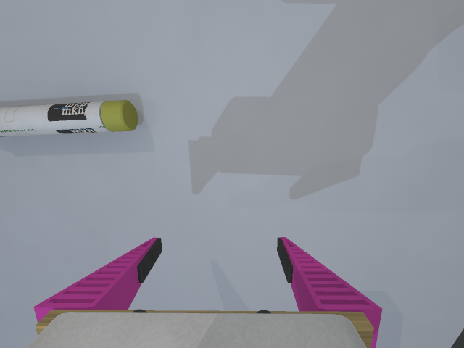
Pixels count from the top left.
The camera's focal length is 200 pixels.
end effector tip to the marker at (68,118) distance = 11.5cm
finger-to-point (14,47) gap = 17.7cm
point (376,251) left or right of hand = right
point (55,264) offset from fingertips along pointing direction = 5.8cm
jaw tips to point (376,251) forward along the approach axis = 3.5cm
lateral correction for point (55,264) = left
